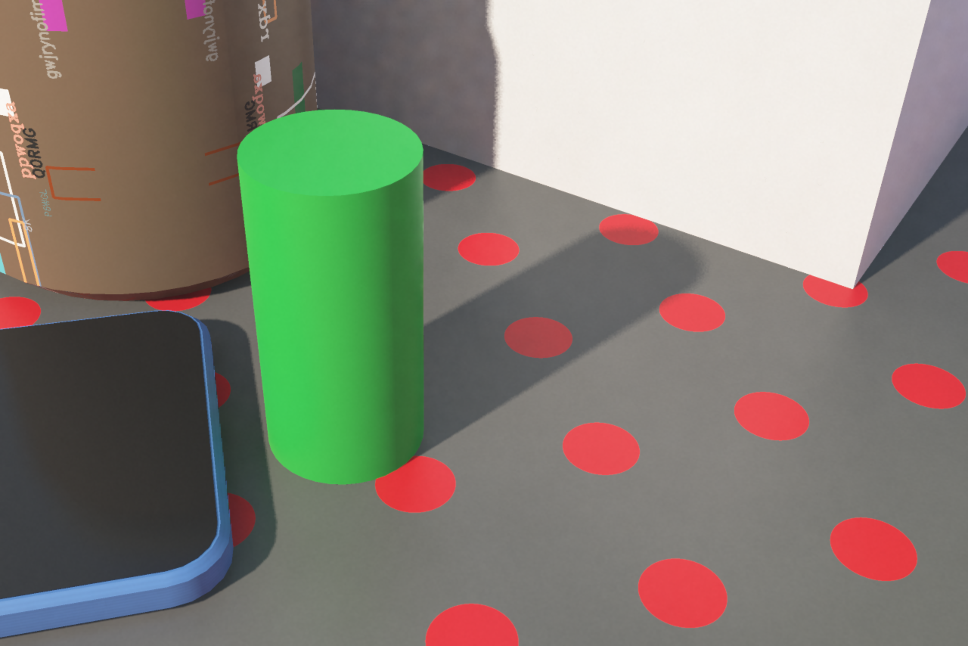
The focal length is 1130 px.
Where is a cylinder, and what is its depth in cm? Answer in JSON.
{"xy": [337, 290], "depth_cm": 18.6}
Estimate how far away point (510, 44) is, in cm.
29.0
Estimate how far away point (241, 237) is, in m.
0.253
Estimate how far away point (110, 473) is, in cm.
20.0
